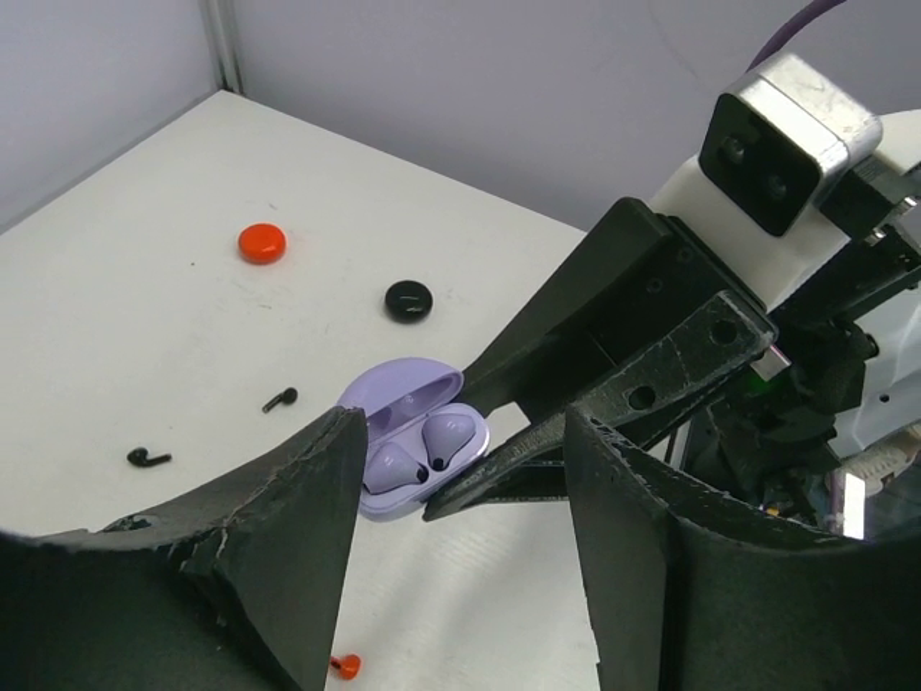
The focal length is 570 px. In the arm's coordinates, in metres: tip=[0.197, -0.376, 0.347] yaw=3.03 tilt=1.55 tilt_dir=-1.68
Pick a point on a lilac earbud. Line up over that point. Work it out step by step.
Lilac earbud: at (446, 432)
Where the gripper would land: (448, 474)
Gap right in the picture ≈ -0.001 m
Gap up in the picture ≈ 0.012 m
Picture right, in the arm's axes = (cos(yaw), sin(yaw)) = (cos(3.03), sin(3.03)) = (-0.994, 0.111)
Picture up, in the arm's axes = (-sin(yaw), cos(yaw)) = (-0.111, -0.994)
Move = gap right × picture right + gap up × picture up = -0.001 × (-0.994, 0.111) + 0.012 × (-0.111, -0.994) = (0.000, -0.012) m
New position = tip + move = (0.197, -0.376) + (0.000, -0.012) = (0.197, -0.388) m
Length of the move = √(0.000² + (-0.012)²) = 0.012 m
Lined up before moving (within 0.02 m)? 0.012 < 0.02, so yes
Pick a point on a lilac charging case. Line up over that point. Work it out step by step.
Lilac charging case: at (400, 392)
Where the gripper would land: (448, 474)
Gap right in the picture ≈ -0.016 m
Gap up in the picture ≈ 0.017 m
Picture right, in the arm's axes = (cos(yaw), sin(yaw)) = (cos(3.03), sin(3.03)) = (-0.994, 0.111)
Picture up, in the arm's axes = (-sin(yaw), cos(yaw)) = (-0.111, -0.994)
Move = gap right × picture right + gap up × picture up = -0.016 × (-0.994, 0.111) + 0.017 × (-0.111, -0.994) = (0.014, -0.019) m
New position = tip + move = (0.197, -0.376) + (0.014, -0.019) = (0.211, -0.395) m
Length of the move = √(0.014² + (-0.019)²) = 0.024 m
Lined up before moving (within 0.02 m)? 0.024 ≥ 0.02, so no
